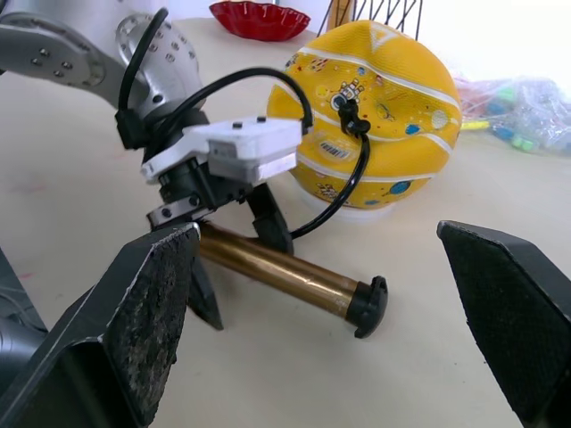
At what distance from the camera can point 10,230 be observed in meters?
0.30

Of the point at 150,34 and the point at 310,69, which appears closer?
the point at 150,34

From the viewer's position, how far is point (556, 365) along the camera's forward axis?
6.0 centimetres

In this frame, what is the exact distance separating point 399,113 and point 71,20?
24.4 cm

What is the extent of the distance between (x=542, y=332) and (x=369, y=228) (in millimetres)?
277

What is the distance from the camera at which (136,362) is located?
64mm

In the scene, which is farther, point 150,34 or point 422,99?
point 422,99

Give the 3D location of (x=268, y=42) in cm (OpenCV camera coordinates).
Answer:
(-4.0, -37.8, 78.1)

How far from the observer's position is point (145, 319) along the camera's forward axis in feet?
0.22

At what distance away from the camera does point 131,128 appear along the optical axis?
217mm

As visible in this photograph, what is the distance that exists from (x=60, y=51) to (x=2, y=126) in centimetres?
30.5

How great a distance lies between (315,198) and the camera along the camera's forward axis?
1.110 ft

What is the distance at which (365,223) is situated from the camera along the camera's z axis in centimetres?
34.2

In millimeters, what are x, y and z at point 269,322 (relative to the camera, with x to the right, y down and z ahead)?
(-12, 81, 254)

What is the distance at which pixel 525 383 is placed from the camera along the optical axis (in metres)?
0.07

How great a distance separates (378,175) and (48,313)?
264mm

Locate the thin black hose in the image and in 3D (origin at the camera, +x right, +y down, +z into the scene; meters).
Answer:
(343, 191), at (0.044, -0.015, 0.268)

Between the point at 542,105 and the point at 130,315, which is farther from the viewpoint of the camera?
the point at 542,105
